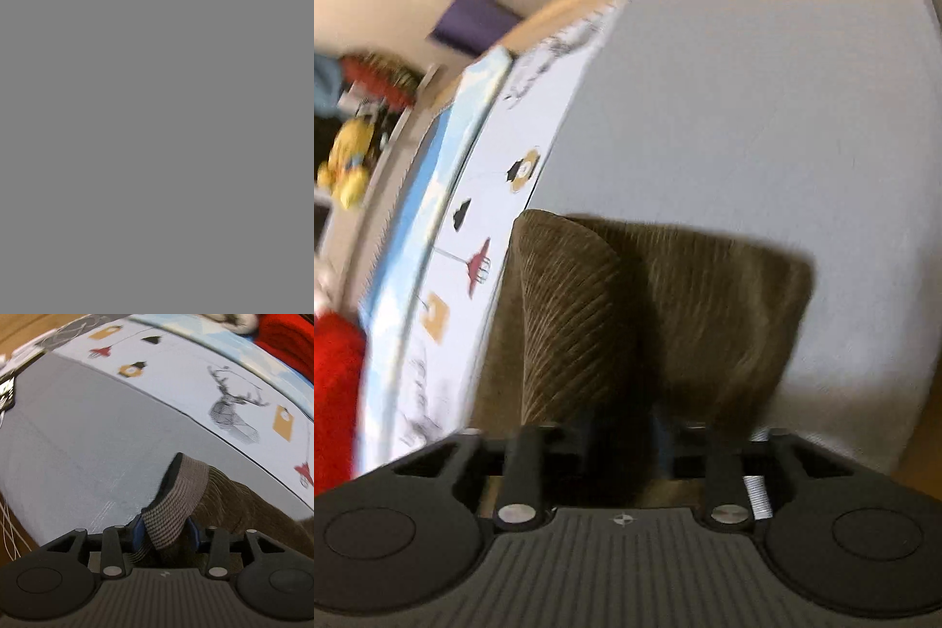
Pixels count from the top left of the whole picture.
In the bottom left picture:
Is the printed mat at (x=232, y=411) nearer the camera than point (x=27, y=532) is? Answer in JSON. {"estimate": false}
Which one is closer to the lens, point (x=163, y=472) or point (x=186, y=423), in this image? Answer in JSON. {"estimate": "point (x=163, y=472)"}
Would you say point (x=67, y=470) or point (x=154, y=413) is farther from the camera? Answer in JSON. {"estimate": "point (x=154, y=413)"}
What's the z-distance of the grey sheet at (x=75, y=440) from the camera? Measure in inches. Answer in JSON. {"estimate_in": 11.5}
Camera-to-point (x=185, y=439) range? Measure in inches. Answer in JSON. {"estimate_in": 12.3}
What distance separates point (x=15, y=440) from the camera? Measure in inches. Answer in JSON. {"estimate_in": 11.1}
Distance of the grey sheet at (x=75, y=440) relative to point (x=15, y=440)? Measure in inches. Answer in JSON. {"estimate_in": 5.8}
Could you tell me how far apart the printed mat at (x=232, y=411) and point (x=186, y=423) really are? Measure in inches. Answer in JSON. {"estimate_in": 4.8}
